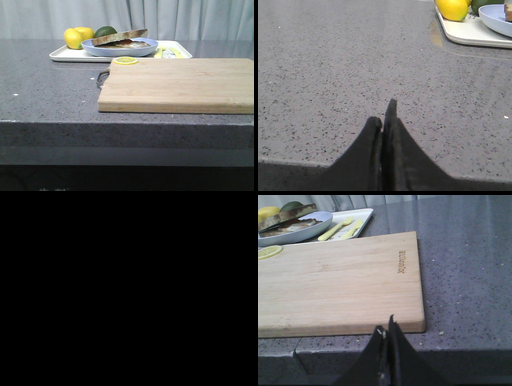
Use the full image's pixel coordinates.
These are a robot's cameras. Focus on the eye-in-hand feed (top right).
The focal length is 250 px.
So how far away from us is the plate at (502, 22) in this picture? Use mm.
about 428mm

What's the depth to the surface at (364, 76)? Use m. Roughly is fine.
about 0.31m

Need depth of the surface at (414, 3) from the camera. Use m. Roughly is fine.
about 0.69m

